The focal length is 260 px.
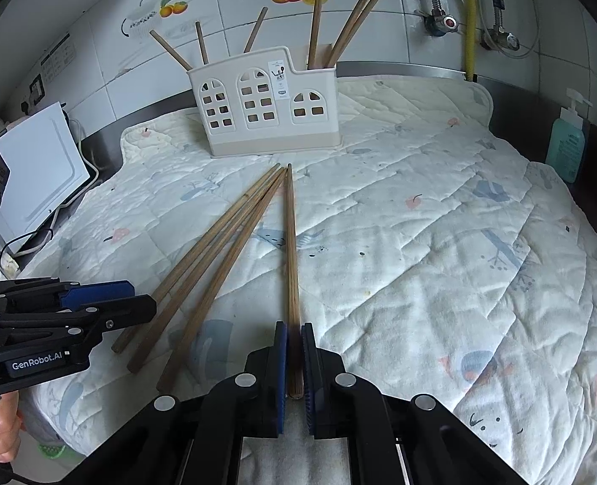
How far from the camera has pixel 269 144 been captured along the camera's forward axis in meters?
0.329

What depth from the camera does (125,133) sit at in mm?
466

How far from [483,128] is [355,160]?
13.37 inches

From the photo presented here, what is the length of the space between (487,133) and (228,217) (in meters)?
0.486

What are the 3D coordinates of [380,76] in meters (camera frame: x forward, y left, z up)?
(0.368, -0.142, 0.291)

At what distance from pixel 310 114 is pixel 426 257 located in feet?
0.758

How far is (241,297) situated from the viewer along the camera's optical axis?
152 millimetres

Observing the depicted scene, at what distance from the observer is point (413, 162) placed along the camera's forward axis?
26.5cm

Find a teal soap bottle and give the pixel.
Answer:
(568, 143)

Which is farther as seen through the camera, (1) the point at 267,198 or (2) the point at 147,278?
(1) the point at 267,198

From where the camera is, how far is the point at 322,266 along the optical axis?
16.1 centimetres

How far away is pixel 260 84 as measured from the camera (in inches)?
10.86

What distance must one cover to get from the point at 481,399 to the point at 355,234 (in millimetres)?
132

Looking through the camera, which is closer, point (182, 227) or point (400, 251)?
point (400, 251)

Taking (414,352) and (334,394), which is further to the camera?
(414,352)

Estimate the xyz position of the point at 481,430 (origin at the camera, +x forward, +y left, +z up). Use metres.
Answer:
(0.069, -0.082, -0.079)

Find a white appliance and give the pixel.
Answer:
(42,168)

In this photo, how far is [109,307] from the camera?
116 mm

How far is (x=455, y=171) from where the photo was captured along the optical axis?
242 mm
